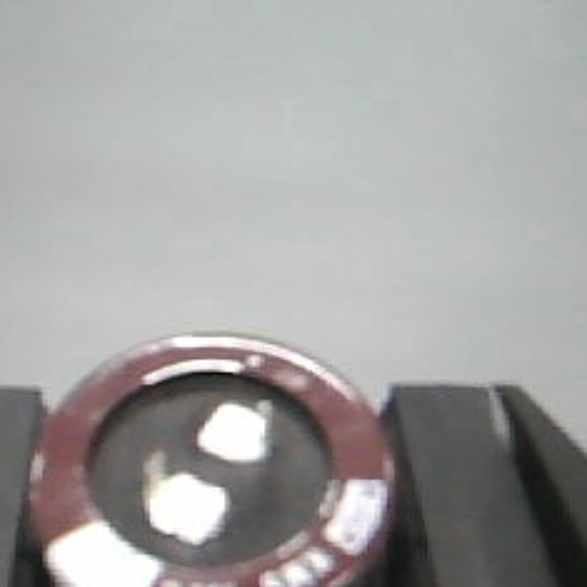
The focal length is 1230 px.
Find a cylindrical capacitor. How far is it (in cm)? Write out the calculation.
Position in the image: (208, 485)
Edges: (46, 557), (380, 557)
Apparent size = 380 - 46 = 334 px
True size ≈ 2.7 cm
Distance = focal length · true size / apparent size = 1230 · 2.7 / 334 = 9.9 cm
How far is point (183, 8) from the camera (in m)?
2.059
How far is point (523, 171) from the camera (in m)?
1.787
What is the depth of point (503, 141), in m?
1.833
